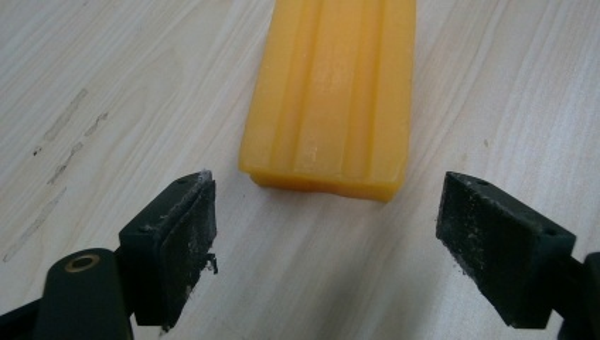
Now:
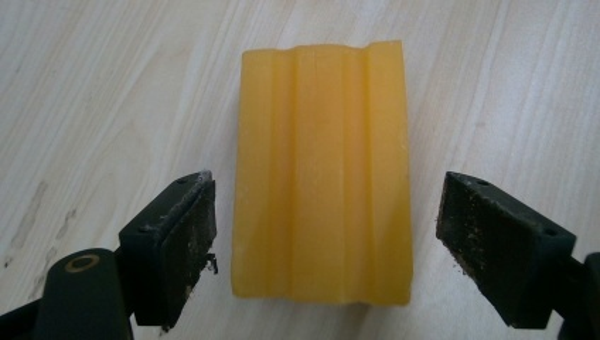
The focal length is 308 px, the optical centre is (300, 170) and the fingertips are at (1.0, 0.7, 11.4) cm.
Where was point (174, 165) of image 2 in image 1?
[203, 84]
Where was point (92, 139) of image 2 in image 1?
[135, 59]
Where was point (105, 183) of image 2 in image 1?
[138, 94]
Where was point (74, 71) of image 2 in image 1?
[132, 7]
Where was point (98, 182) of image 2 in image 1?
[132, 92]
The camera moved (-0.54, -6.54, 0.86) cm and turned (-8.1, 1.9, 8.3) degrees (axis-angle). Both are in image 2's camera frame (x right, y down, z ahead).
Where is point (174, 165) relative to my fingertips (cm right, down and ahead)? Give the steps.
Same point in image 1: (203, 84)
Lens distortion: small
With the camera's turn undone = (203, 84) rotated by (8.1, -1.9, -8.3) degrees = (171, 51)
Disparity in y = 51 - 165 = -114 px
Pixels from centre = 51 - 170 = -119 px
Depth = (focal length * move down - pixels from centre * move ahead) / disparity = (308 * (-6.54) - (-119) * 0.86) / (-114) = (-2014.32 - (-102.34)) / (-114) = -1911.98 / (-114) = 16.8 cm
Right of the camera = (x - centre x) * depth / focal length = (174 - 300) * 16.8 / 308 = -6.9 cm
Down from the camera = (y - centre y) * depth / focal length = (165 - 170) * 16.8 / 308 = -0.3 cm
Offset = (right, down, depth) - fingertips = (-6.9, -0.3, 16.8) - (1.0, 0.7, 11.4) = (-7.9, -1.0, 5.4) cm
Is that point where the fingertips would close? no
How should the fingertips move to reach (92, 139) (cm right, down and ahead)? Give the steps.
Same point in image 1: (135, 59)
Lens distortion: small
With the camera's turn undone = (135, 59) rotated by (8.1, -1.9, -8.3) degrees = (92, 33)
Disparity in y = 33 - 139 = -106 px
Pixels from centre = 33 - 170 = -137 px
Depth = (focal length * move down - pixels from centre * move ahead) / disparity = (308 * (-6.54) - (-137) * 0.86) / (-106) = (-2014.32 - (-117.82)) / (-106) = -1896.5 / (-106) = 17.9 cm
Right of the camera = (x - centre x) * depth / focal length = (92 - 300) * 17.9 / 308 = -12.1 cm
Down from the camera = (y - centre y) * depth / focal length = (139 - 170) * 17.9 / 308 = -1.8 cm
Offset = (right, down, depth) - fingertips = (-12.1, -1.8, 17.9) - (1.0, 0.7, 11.4) = (-13.1, -2.5, 6.5) cm
Is that point where the fingertips would close? no
